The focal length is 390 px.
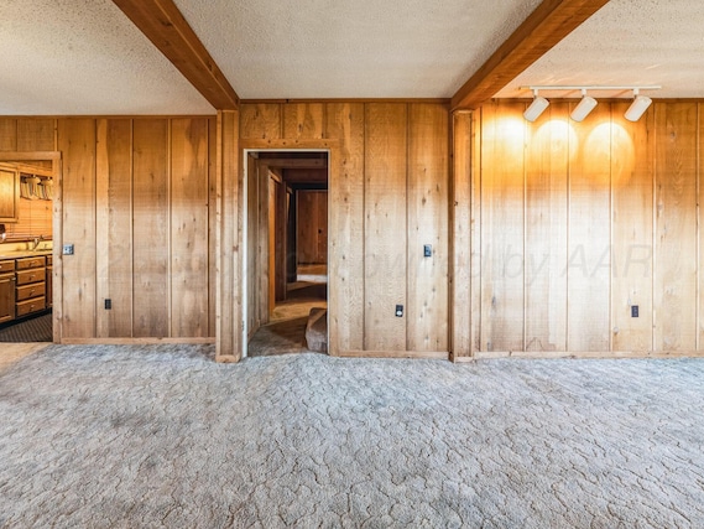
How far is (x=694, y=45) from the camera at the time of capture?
2752 mm

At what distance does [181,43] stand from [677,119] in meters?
4.43

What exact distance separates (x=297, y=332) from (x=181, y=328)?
1.33m

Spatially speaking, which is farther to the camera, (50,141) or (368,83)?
(50,141)

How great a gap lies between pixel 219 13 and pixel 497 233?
2.93m

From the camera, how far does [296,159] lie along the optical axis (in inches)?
199

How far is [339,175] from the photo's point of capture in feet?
12.2

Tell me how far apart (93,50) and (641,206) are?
484cm

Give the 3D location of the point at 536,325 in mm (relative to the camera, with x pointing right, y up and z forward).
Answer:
(1770, -586, 3826)

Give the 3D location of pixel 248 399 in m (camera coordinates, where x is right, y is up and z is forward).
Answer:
(-0.74, -0.96, 2.72)

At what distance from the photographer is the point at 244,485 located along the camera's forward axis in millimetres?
1773

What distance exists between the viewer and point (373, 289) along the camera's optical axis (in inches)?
149

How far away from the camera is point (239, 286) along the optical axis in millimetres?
3667

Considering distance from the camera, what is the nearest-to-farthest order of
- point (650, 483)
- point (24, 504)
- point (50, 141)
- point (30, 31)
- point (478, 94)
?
point (24, 504) → point (650, 483) → point (30, 31) → point (478, 94) → point (50, 141)

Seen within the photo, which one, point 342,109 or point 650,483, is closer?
point 650,483

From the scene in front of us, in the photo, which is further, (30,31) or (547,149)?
(547,149)

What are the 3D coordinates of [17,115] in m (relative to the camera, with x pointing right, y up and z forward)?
(-3.58, 1.59, 3.98)

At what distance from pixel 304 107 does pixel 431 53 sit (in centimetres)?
135

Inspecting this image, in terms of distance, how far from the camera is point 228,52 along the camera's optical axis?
271 cm

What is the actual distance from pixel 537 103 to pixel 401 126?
3.85 feet

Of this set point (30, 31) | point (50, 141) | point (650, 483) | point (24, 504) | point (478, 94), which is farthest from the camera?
point (50, 141)

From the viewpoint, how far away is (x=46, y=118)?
401 centimetres

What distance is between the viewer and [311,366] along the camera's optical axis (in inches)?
137
